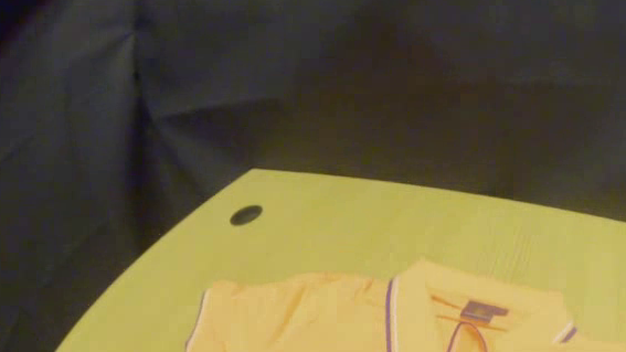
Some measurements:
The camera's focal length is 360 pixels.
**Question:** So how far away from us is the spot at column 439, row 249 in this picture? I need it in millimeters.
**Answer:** 361 millimeters

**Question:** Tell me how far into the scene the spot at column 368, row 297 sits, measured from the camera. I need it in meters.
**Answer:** 0.307 meters

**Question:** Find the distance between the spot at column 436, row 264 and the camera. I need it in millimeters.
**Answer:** 328 millimeters

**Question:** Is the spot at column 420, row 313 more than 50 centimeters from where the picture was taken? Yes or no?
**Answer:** no

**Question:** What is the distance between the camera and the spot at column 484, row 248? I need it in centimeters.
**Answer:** 34.4 centimeters

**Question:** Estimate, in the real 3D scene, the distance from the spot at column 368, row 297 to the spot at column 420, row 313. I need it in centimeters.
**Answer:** 5.5 centimeters

